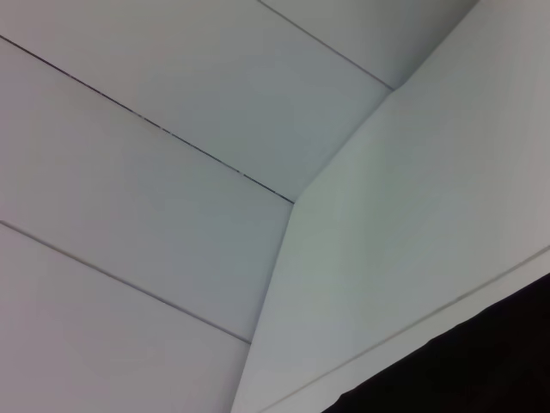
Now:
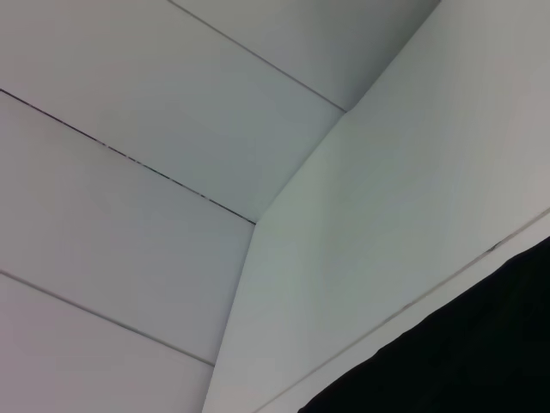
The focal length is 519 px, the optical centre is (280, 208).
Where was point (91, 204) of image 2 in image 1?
[133, 178]
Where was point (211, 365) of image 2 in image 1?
[247, 342]
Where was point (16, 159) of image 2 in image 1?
[61, 132]
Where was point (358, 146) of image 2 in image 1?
[407, 127]
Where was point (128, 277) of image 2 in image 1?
[168, 252]
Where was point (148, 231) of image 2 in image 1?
[187, 207]
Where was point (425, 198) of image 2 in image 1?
[483, 184]
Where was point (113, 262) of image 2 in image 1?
[154, 237]
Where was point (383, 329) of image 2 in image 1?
[433, 319]
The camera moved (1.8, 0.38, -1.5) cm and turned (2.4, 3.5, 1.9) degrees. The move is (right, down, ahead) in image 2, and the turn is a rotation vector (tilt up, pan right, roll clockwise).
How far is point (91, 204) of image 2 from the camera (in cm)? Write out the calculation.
Same point in image 1: (133, 178)
Lens distortion: small
Without the rotation = (133, 178) rotated by (-2.4, -3.5, -1.9) degrees = (98, 205)
Parallax in x = 98 - 91 = 7 px, too small to triangulate
Depth ~ 112.2 cm
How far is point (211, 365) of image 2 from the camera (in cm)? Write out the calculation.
Same point in image 1: (247, 342)
Lens distortion: small
Without the rotation = (247, 342) rotated by (-2.4, -3.5, -1.9) degrees = (219, 368)
Parallax in x = 219 - 211 = 8 px, too small to triangulate
Depth ~ 104.4 cm
